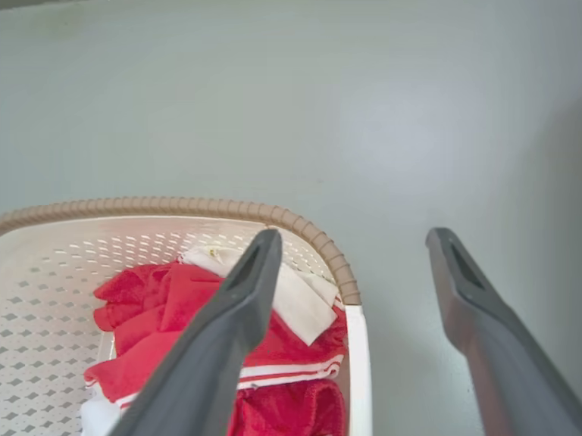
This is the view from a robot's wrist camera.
Question: Which object lies further away from the lens, point <81, 119> or point <513, 189>?
Answer: point <81, 119>

Question: Determine whether point <322, 144> is located at a distance greater than 85 cm from the camera.
Answer: no

Question: What's the camera's distance to point <6, 89>?
Answer: 50.7 cm

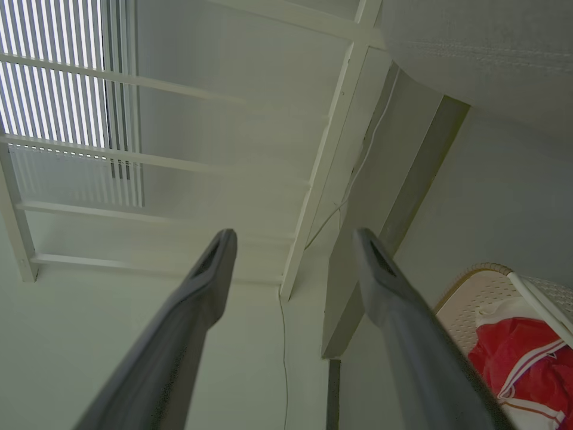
Question: Determine whether point <64, 110> is located at a distance greater than 50 cm from the camera.
Answer: yes

Question: What's the camera's distance to point <283, 103>?
Answer: 88.1 cm

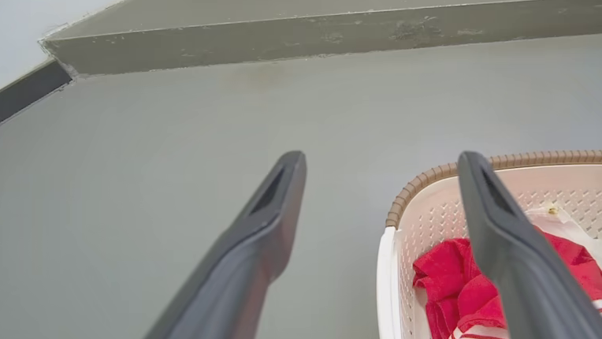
Question: Determine whether point <347, 172> is located at a distance greater than 100 cm from the camera.
Answer: no

Question: What's the camera's distance to point <396, 167>?
Answer: 45.5 cm

